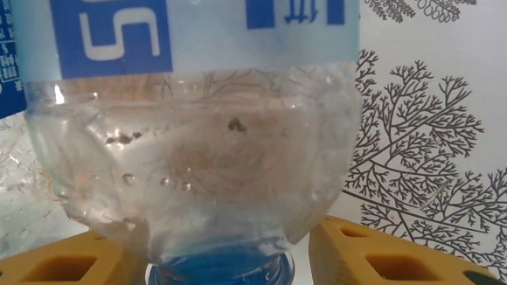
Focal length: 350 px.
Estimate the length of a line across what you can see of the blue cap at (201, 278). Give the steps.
True span ≈ 3.5 cm
Edge pixels: (148, 278), (293, 278)
Span in the image = 293 − 148 = 145 px
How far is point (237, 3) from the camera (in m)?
0.052
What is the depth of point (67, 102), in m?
0.061
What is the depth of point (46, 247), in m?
0.074
